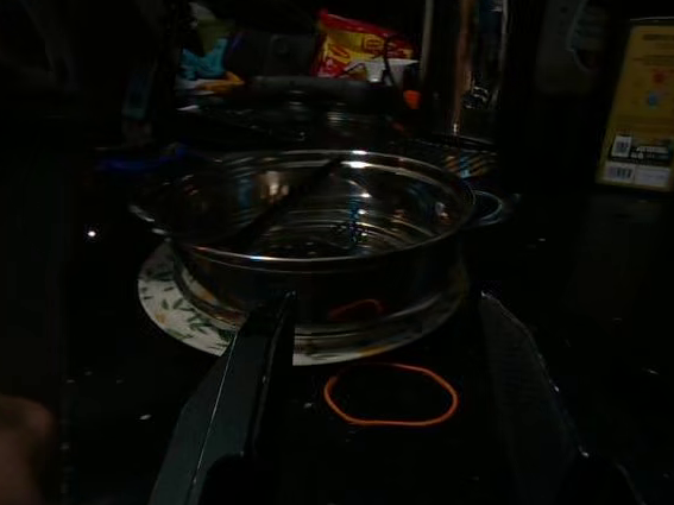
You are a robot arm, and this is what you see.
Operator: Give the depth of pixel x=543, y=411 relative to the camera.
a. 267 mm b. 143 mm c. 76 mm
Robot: c
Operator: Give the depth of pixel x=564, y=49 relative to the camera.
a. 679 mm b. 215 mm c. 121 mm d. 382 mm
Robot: d
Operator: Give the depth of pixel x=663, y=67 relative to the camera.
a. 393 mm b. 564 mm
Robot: a
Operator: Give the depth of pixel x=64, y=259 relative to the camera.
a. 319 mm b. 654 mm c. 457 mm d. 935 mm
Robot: a
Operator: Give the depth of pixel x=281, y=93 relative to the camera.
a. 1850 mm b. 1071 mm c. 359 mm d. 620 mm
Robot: d
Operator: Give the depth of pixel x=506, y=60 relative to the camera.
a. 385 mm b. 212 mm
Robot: a
